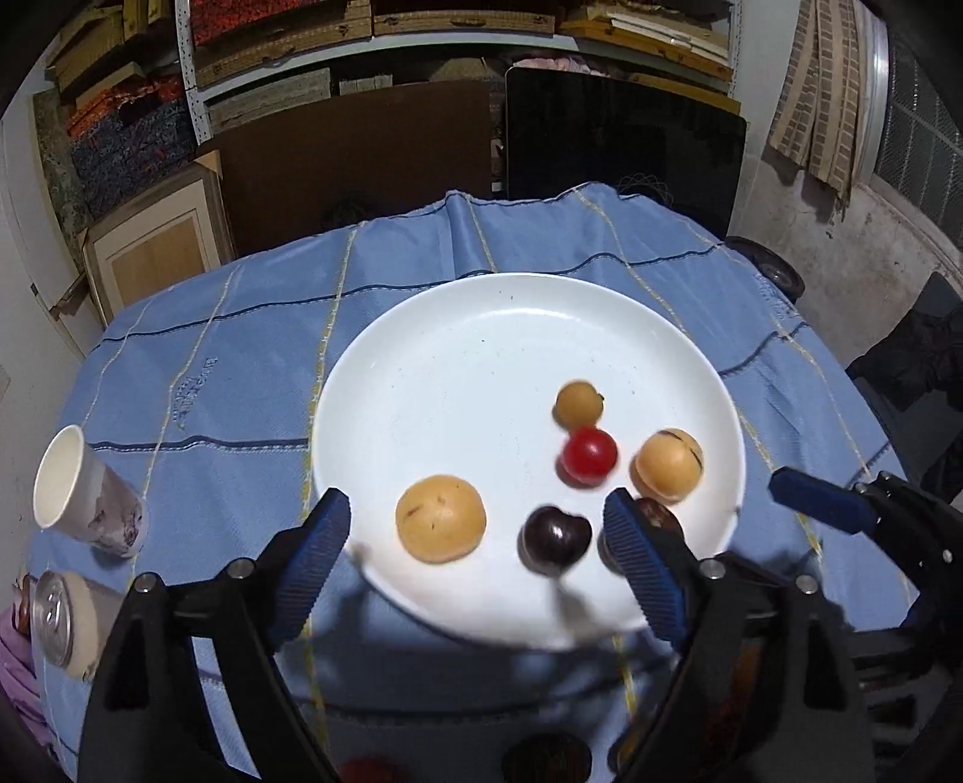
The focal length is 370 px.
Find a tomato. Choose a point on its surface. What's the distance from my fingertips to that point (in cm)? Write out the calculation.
Where the fingertips would meet: pixel (475, 493), depth ≈ 13.1 cm
Tomato: pixel (590, 455), depth ≈ 18.6 cm
Forward = object depth - fingertip depth = 18.6 - 13.1 = 5.5 cm
Right of the fingertips ≈ 6.0 cm
Down from the fingertips ≈ -0.4 cm
Total distance = √(forward² + right² + down²) = √(5.5² + 6.0² + (-0.4)²) = 8.1 cm
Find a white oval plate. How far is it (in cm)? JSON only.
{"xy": [452, 382], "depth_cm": 25.3}
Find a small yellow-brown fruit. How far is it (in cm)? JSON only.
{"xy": [670, 461], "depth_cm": 17.6}
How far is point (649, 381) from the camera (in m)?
0.246
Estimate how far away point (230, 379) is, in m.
0.266
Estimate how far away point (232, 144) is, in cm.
71.8
